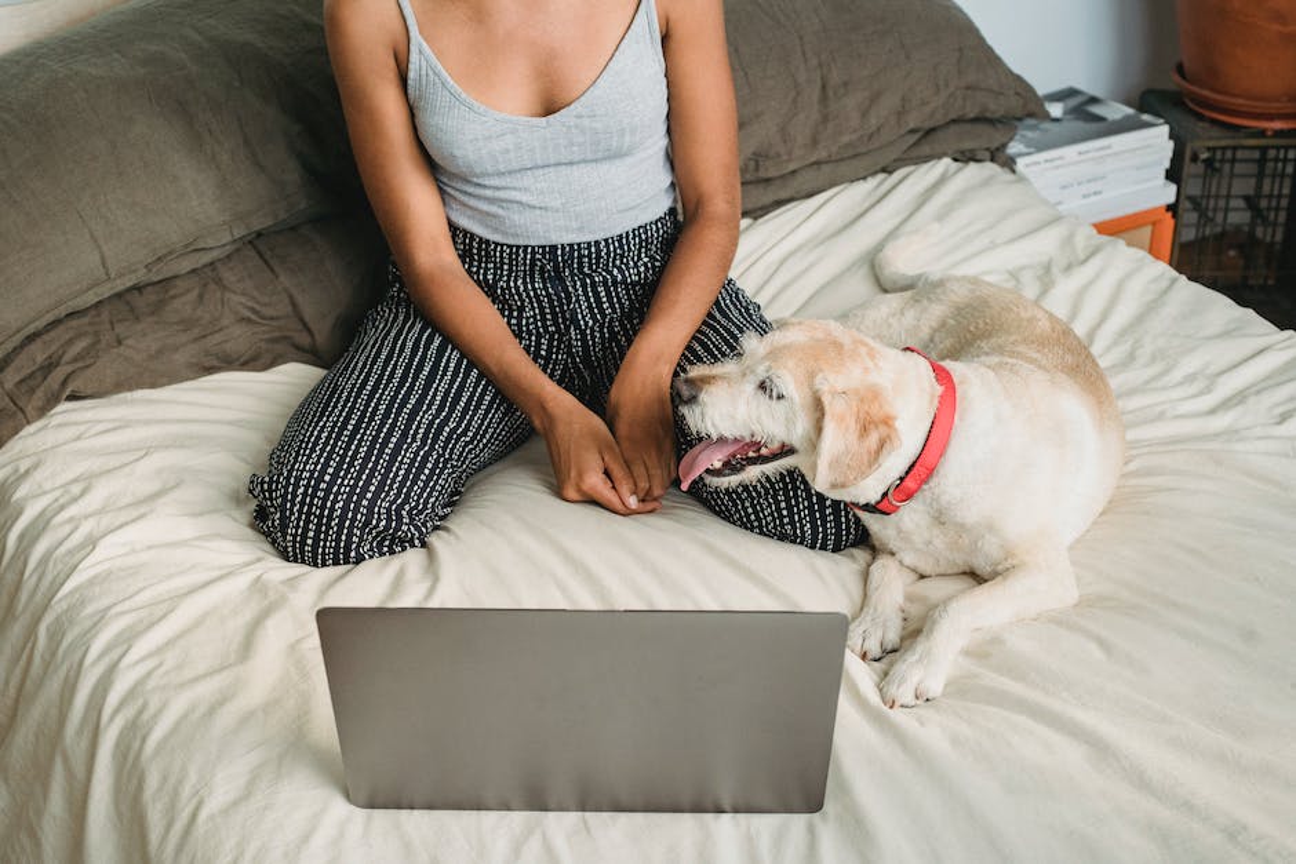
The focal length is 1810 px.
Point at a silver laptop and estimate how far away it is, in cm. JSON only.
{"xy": [585, 707], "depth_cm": 124.2}
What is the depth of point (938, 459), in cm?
146.4
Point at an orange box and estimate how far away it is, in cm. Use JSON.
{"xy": [1143, 230], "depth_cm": 237.5}
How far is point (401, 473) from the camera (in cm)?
156.0
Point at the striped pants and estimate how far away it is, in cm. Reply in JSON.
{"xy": [459, 416], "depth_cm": 162.4}
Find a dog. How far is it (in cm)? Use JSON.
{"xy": [925, 448], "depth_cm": 145.3}
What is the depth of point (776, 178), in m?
2.053
